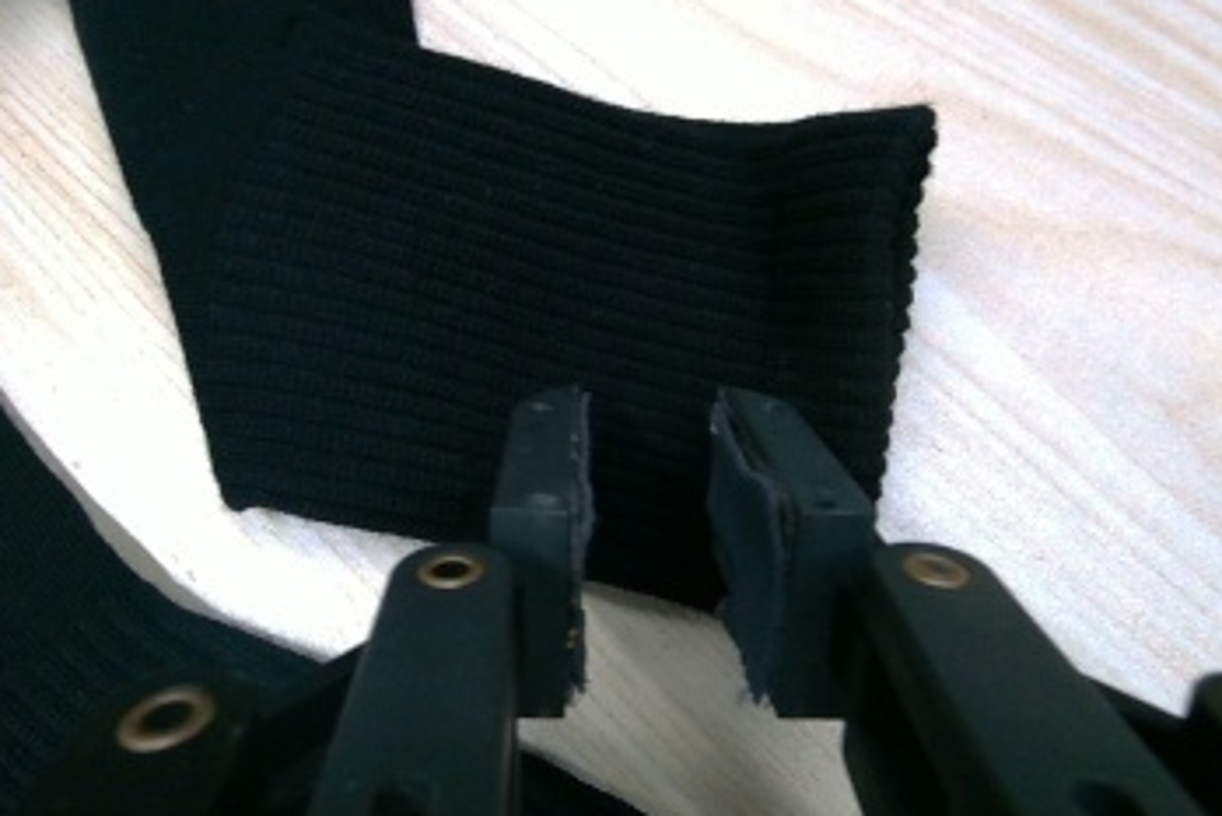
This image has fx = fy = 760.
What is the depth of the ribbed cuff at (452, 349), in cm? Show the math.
Real span: about 6.6 cm
Edges: (416, 535), (506, 74)
Span in pixels = sqrt((506 - 416)^2 + (535 - 74)^2) = 470 px
Distance from the camera = focal length * real span / span in pixels = 760 * 6.6 / 470 = 10.7 cm
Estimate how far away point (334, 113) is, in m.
0.106
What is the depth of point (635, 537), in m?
0.094
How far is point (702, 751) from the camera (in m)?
0.105
